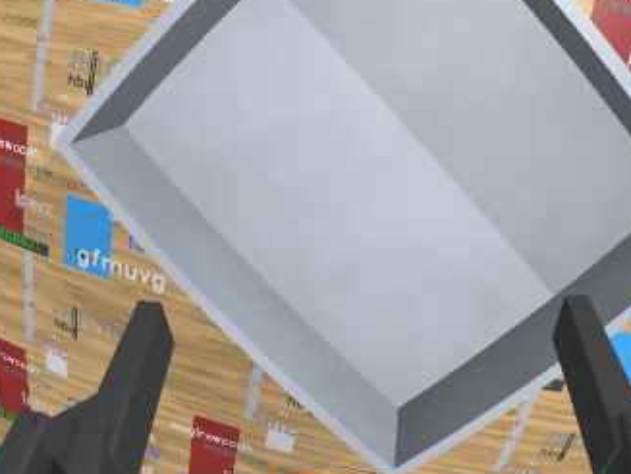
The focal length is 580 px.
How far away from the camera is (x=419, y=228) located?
0.896 ft

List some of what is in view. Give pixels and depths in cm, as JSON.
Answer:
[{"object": "bin", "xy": [392, 153], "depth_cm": 26.3}]

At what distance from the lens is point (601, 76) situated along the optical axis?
20.6 cm

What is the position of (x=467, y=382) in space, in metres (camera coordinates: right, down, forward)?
(0.074, 0.074, 0.277)

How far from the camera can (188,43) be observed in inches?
9.74

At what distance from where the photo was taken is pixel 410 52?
0.25 metres

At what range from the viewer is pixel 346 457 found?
0.33 metres

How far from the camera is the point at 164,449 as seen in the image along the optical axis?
0.36 metres

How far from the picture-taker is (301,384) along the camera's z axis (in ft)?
0.85

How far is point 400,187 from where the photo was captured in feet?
0.88
